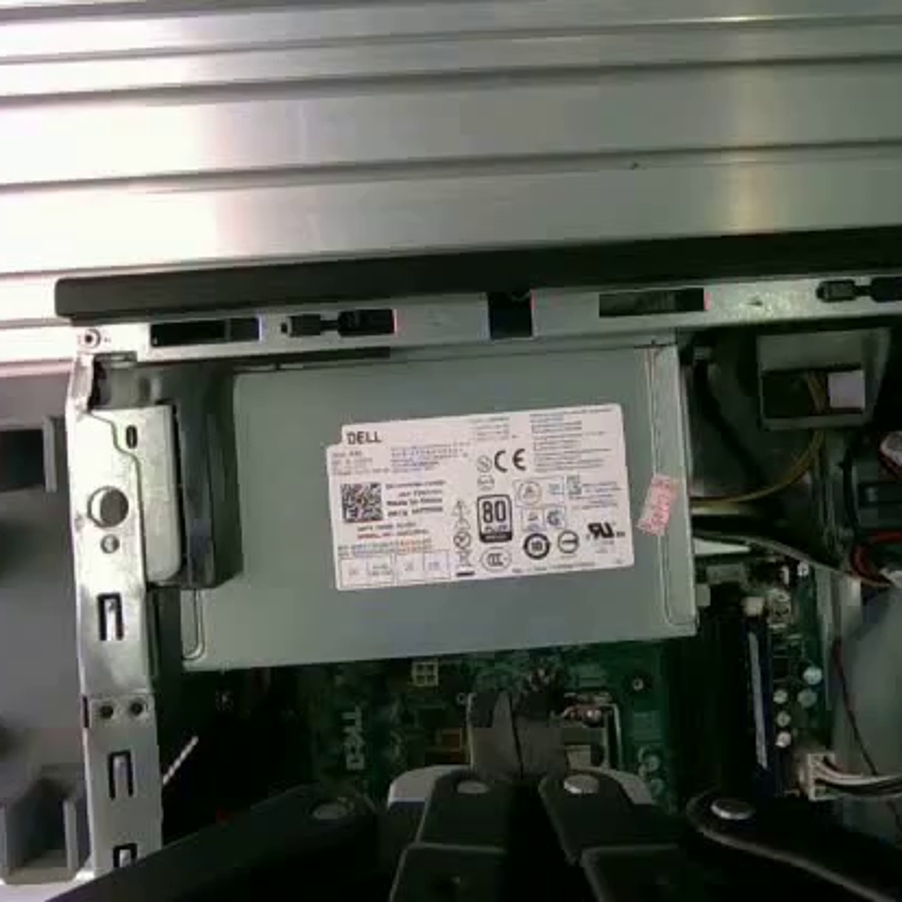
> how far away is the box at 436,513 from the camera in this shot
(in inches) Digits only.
8.7
